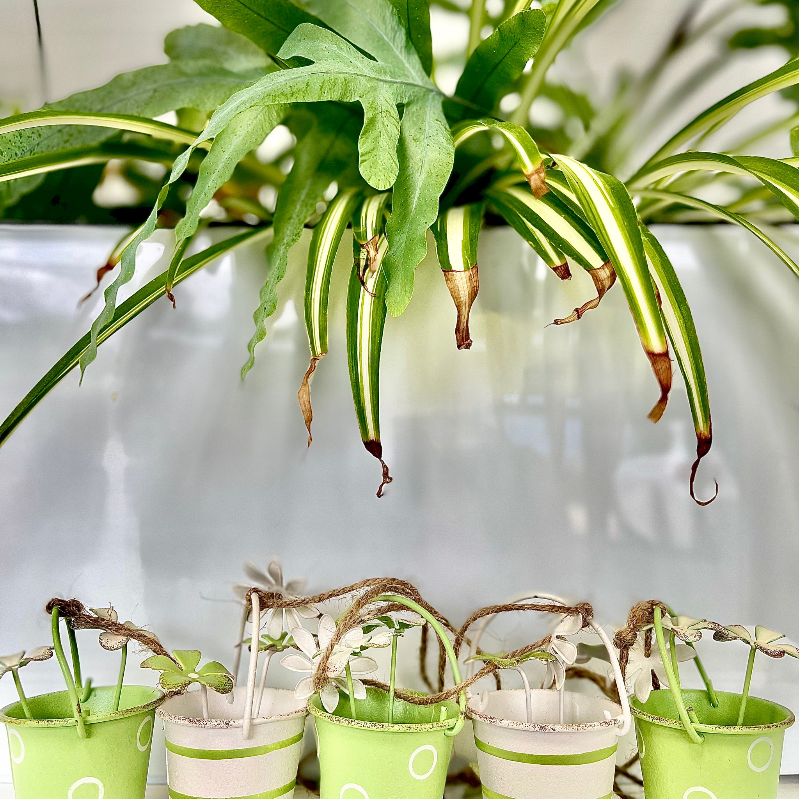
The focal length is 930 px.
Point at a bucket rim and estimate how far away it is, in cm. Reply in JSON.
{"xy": [718, 726], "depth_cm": 38.3}
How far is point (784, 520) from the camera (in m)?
0.479
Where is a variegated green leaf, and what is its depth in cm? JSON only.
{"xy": [368, 321], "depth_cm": 40.3}
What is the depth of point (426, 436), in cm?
48.3
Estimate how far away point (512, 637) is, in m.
0.473
